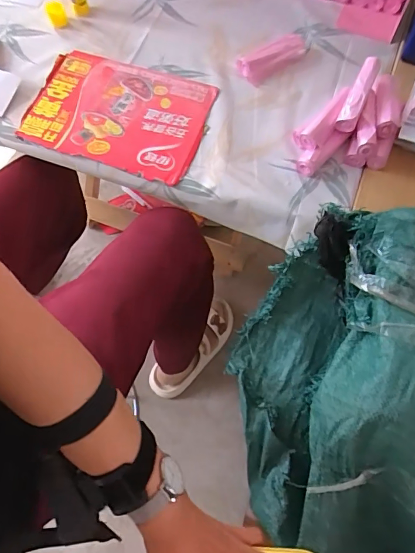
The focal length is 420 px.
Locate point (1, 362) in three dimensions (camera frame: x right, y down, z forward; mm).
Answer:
(-134, 56, 272)

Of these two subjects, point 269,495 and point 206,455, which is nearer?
point 269,495

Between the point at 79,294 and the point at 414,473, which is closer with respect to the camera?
the point at 414,473

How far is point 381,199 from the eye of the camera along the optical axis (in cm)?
63.5

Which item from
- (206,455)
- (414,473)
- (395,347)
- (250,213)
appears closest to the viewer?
(414,473)

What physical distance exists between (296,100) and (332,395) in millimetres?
500

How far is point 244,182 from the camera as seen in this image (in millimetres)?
616

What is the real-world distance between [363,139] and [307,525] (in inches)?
19.52

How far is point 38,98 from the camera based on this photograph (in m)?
0.687

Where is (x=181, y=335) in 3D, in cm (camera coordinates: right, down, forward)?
(-4.6, 10.3, 73.1)

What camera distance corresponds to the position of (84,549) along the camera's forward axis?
91.3cm

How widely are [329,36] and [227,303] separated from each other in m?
0.618

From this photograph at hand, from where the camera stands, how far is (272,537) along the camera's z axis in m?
0.432

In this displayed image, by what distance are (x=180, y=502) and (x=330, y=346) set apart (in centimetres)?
31.9

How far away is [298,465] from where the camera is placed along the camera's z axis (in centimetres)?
51.2

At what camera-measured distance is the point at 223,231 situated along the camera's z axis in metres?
1.136

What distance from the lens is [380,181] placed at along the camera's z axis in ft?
2.047

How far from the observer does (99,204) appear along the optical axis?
111.2 cm

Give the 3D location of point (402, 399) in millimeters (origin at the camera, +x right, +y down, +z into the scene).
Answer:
(192, 121, 411)

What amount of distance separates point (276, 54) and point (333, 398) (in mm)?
570

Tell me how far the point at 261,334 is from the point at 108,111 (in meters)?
0.431

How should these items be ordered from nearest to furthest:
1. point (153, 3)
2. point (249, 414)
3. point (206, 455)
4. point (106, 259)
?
point (249, 414) → point (106, 259) → point (153, 3) → point (206, 455)

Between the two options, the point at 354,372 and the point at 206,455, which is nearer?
the point at 354,372
